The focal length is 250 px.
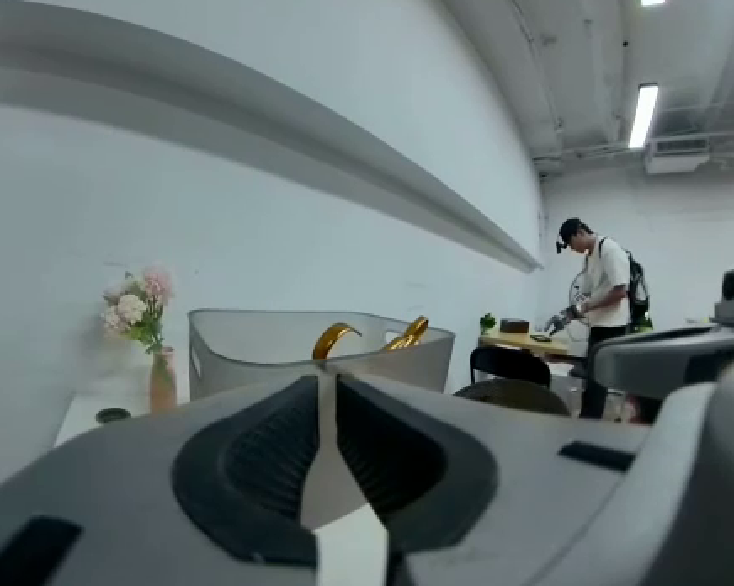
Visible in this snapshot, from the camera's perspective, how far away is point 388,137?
695mm

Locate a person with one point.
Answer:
(601, 295)

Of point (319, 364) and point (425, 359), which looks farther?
point (425, 359)

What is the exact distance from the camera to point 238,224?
547 mm

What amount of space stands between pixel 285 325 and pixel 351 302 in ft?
1.38

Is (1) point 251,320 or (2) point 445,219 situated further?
(2) point 445,219

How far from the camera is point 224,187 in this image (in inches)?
19.94

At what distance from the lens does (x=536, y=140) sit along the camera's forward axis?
2912 millimetres

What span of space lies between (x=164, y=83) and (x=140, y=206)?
1.015 ft

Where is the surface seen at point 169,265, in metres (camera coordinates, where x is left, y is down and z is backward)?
(0.419, -0.045, -0.439)

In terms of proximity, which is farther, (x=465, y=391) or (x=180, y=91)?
(x=465, y=391)

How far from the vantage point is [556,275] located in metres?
3.95

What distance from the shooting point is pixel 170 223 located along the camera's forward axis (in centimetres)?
42.8

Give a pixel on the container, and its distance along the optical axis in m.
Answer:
(261, 352), 0.424 m

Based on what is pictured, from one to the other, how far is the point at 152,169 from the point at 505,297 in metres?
2.90

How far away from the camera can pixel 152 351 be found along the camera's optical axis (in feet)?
1.14

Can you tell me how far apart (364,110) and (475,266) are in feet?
4.74

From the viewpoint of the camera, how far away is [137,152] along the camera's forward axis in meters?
0.34

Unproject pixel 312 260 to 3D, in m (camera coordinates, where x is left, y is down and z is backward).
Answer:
(0.160, -0.095, -0.730)
